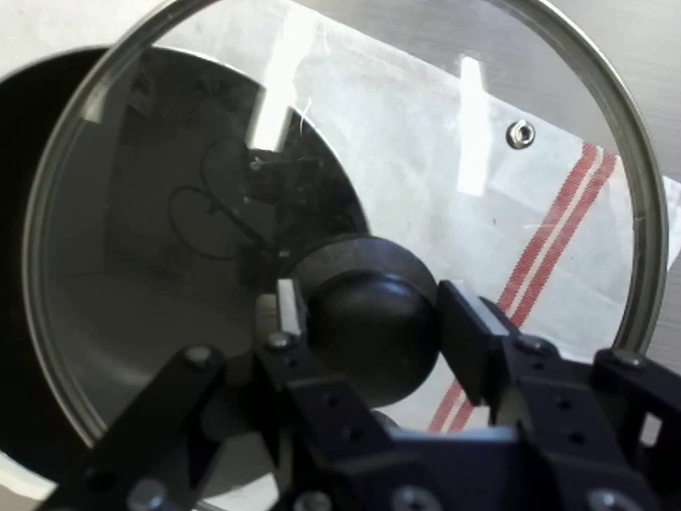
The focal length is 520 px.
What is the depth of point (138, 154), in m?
0.191
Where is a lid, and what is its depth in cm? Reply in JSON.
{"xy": [352, 157], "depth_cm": 34.8}
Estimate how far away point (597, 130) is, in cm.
33.7
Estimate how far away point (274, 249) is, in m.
0.198
